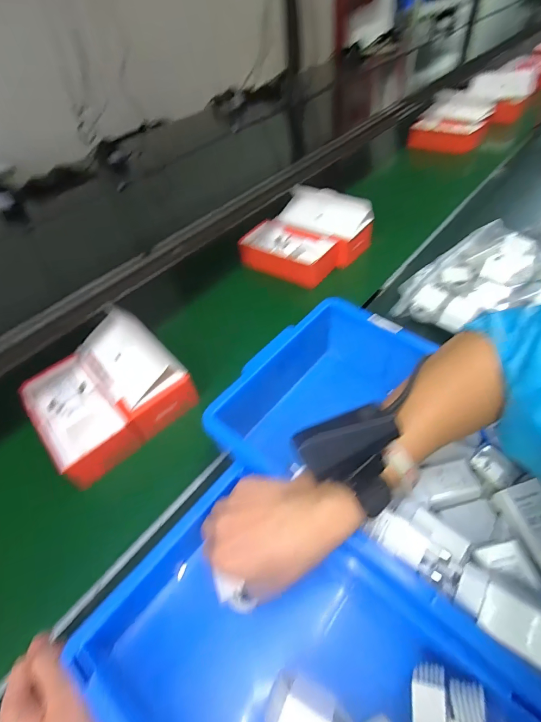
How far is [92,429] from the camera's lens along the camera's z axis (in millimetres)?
459

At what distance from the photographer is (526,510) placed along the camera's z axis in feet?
0.907

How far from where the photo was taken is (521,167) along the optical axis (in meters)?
1.066

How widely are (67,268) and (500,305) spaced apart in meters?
1.288

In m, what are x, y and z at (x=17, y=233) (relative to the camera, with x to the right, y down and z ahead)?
(-0.802, -0.404, 1.117)

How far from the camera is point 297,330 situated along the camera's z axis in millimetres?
442

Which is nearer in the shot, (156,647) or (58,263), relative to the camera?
(156,647)

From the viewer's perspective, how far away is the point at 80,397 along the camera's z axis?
1.637 feet

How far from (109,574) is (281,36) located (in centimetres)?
176.3

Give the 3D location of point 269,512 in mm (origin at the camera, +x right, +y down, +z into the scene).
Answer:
(-1, 111, 257)

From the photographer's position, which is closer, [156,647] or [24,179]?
[156,647]

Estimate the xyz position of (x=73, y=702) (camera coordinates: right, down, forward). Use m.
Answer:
(-0.149, 0.257, 0.265)

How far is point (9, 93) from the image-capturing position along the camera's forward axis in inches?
38.14

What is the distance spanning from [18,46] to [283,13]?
91.4 cm

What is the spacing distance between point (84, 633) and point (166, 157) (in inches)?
45.99

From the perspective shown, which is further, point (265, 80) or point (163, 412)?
point (265, 80)

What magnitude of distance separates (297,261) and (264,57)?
1253 mm

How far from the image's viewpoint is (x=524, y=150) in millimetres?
1033

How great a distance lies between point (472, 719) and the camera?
24.3cm

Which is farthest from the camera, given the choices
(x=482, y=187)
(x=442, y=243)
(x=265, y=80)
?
(x=265, y=80)

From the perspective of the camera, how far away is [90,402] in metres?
0.486

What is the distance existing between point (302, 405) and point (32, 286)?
1.137m

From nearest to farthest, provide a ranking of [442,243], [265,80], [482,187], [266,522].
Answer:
[266,522] → [442,243] → [482,187] → [265,80]
